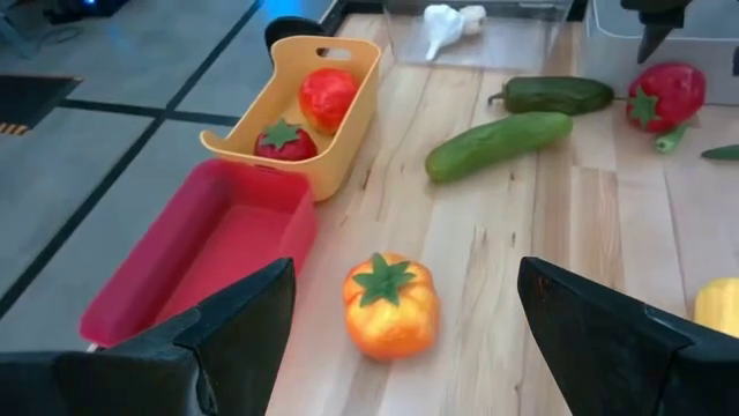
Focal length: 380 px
Ignore everything else; how wide is the orange pepper?
The true width of the orange pepper is 2.7 inches.
